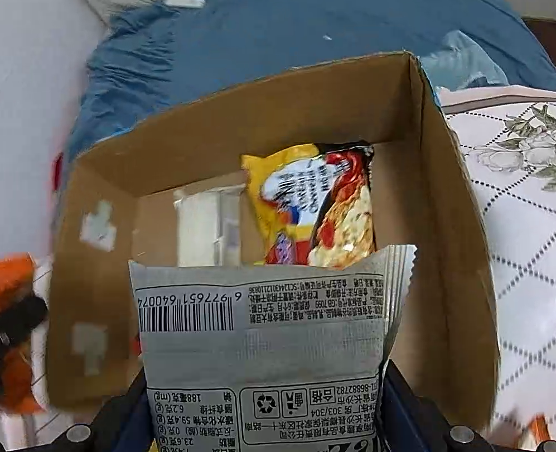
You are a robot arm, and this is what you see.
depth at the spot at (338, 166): 27.8 centimetres
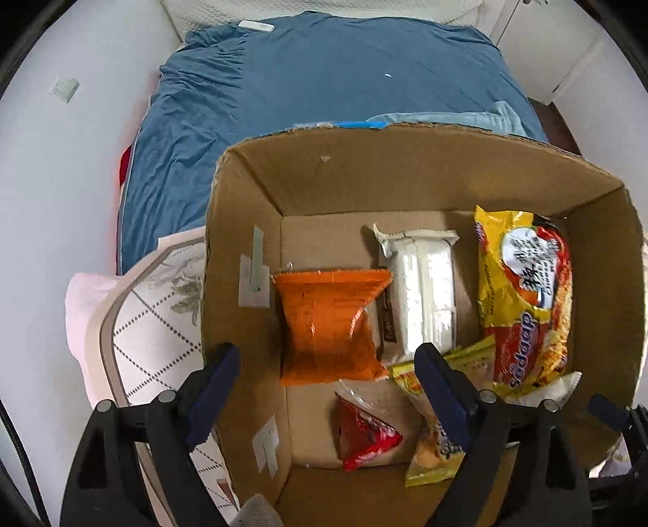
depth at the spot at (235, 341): 12.4 centimetres
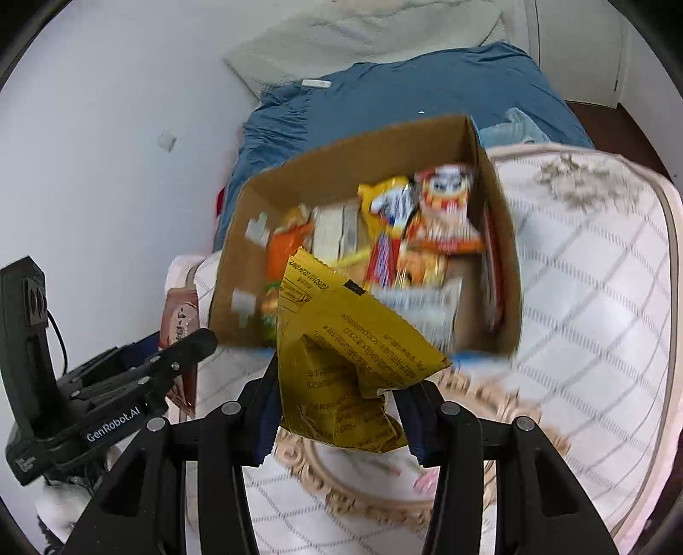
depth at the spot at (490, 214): 20.5 centimetres
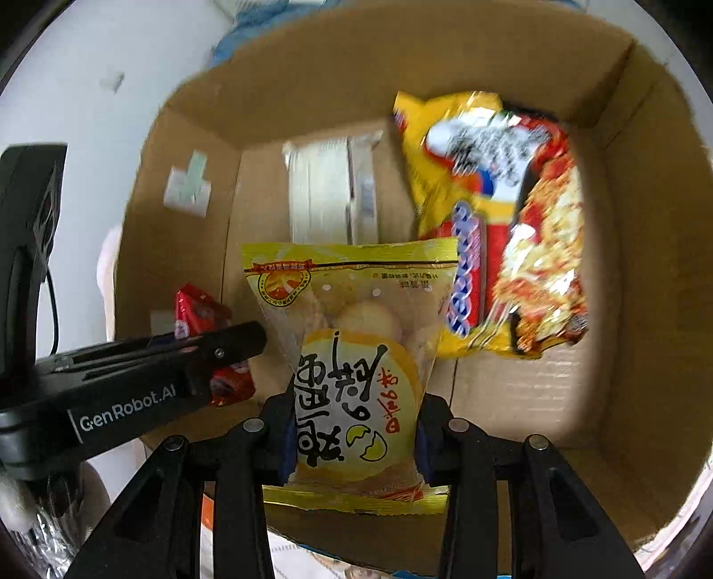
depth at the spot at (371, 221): 16.2 centimetres
